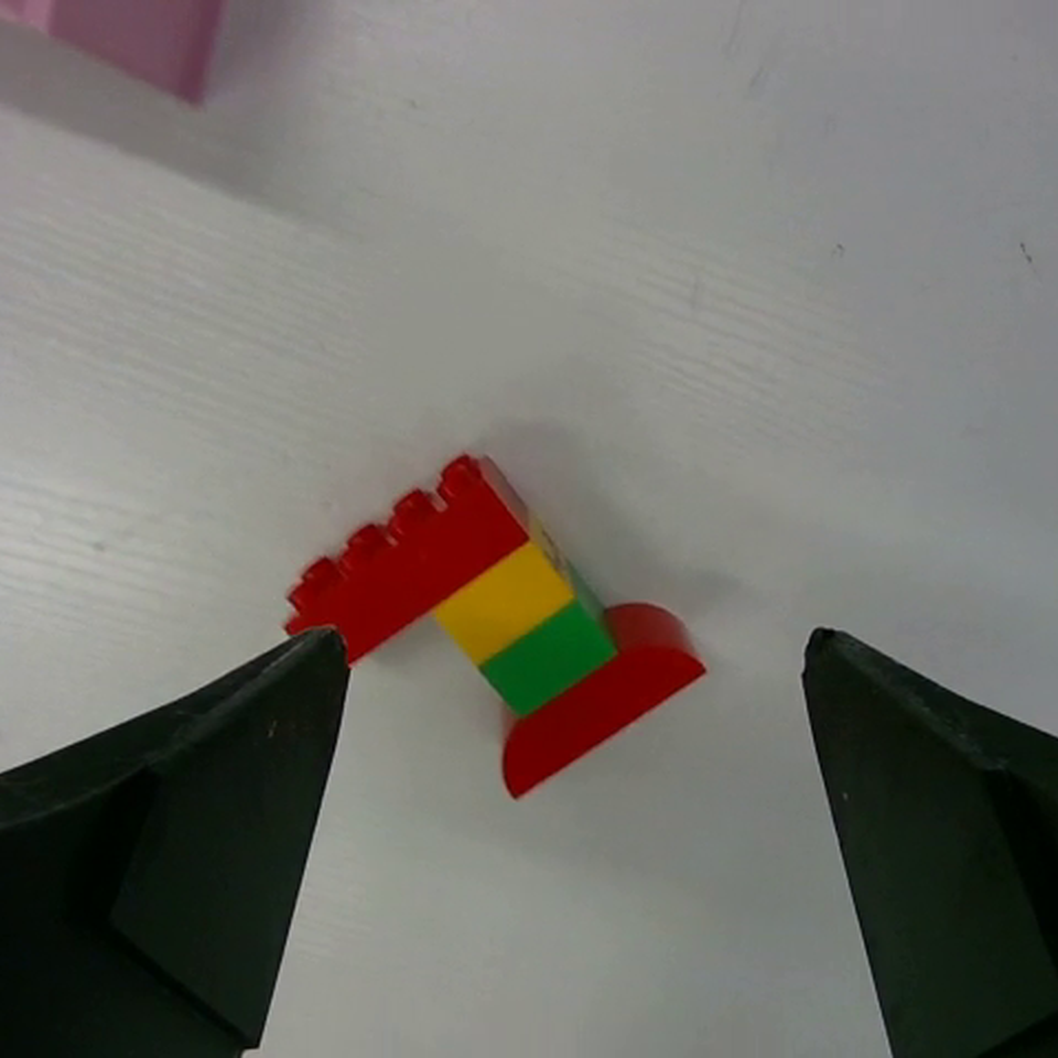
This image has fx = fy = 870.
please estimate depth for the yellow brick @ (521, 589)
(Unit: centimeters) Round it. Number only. 22
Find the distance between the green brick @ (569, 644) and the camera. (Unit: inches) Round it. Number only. 9
